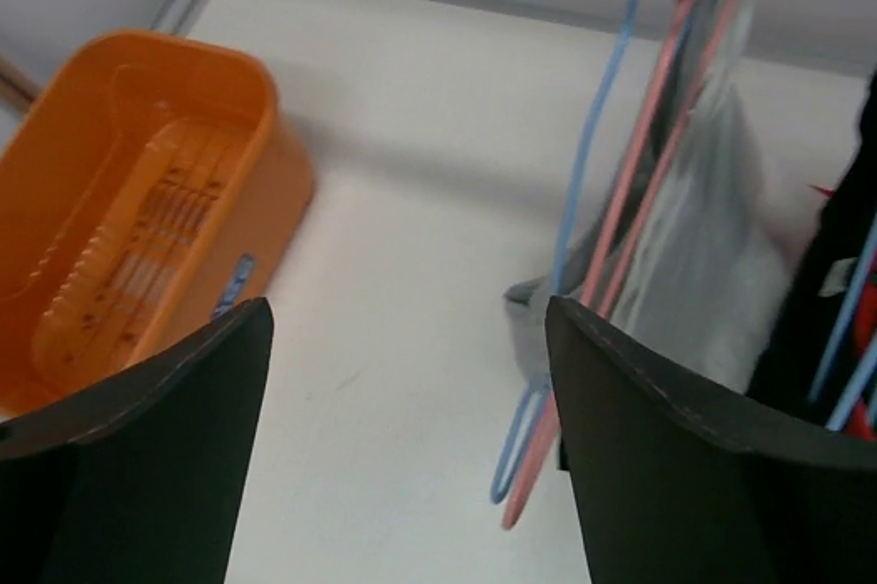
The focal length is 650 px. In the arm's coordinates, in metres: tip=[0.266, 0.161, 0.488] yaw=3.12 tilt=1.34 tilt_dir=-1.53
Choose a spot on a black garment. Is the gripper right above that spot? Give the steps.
Black garment: at (782, 379)
Where the gripper would land: (543, 492)
Gap right in the image ≈ 0.135 m
Gap up in the image ≈ 0.028 m
Image right, in the arm's axes = (cos(yaw), sin(yaw)) = (cos(3.12), sin(3.12)) = (-1.000, 0.022)
Image up, in the arm's axes = (-sin(yaw), cos(yaw)) = (-0.022, -1.000)
Move = gap right * image right + gap up * image up = 0.135 * (-1.000, 0.022) + 0.028 * (-0.022, -1.000) = (-0.136, -0.025) m
Target = tip + move = (0.266, 0.161) + (-0.136, -0.025) = (0.130, 0.136) m
Length of the move = sqrt((-0.136)^2 + (-0.025)^2) = 0.138 m
Lined up (within 0.02 m)? 0.138 >= 0.02, so no
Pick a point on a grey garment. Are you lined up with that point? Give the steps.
Grey garment: at (527, 297)
Where the gripper would land: (543, 492)
Gap right in the image ≈ 0.003 m
Gap up in the image ≈ 0.158 m
Image right, in the arm's axes = (cos(yaw), sin(yaw)) = (cos(3.12), sin(3.12)) = (-1.000, 0.022)
Image up, in the arm's axes = (-sin(yaw), cos(yaw)) = (-0.022, -1.000)
Move = gap right * image right + gap up * image up = 0.003 * (-1.000, 0.022) + 0.158 * (-0.022, -1.000) = (-0.006, -0.158) m
Target = tip + move = (0.266, 0.161) + (-0.006, -0.158) = (0.260, 0.003) m
Length of the move = sqrt((-0.006)^2 + (-0.158)^2) = 0.158 m
Lined up (within 0.02 m)? 0.158 >= 0.02, so no
